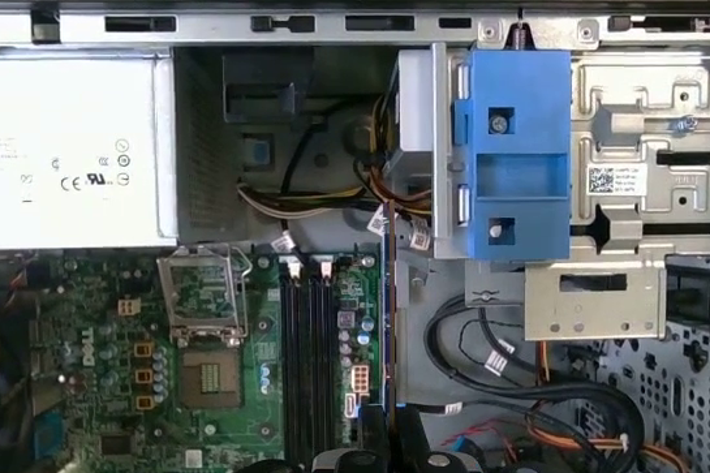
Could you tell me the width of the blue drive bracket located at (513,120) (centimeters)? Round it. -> around 4 centimeters
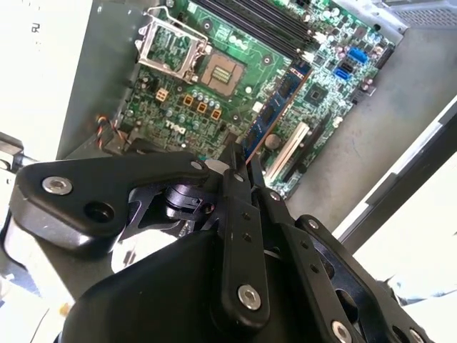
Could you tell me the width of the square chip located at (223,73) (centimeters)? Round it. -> around 4 centimeters
